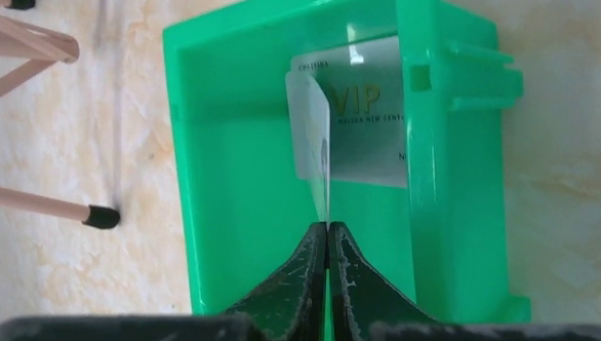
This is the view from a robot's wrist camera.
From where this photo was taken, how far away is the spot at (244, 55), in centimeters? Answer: 19.0 cm
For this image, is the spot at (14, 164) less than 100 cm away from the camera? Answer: yes
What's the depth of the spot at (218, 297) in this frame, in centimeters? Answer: 19.6 cm
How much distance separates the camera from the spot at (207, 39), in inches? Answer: 6.6 in
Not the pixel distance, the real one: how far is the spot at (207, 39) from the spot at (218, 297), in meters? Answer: 0.107 m
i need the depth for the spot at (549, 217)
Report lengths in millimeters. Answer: 165 mm
